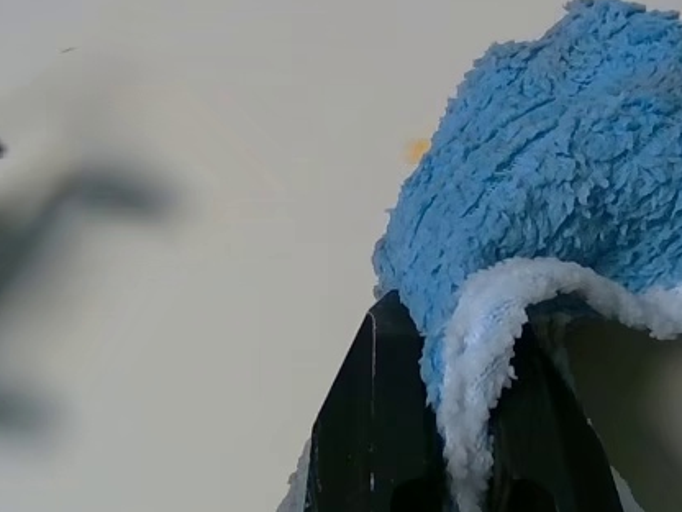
rag pixel = x=595, y=187
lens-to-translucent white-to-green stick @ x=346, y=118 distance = no translucent white-to-green stick in this image
the surface at x=638, y=394 camera distance = 12.2 cm
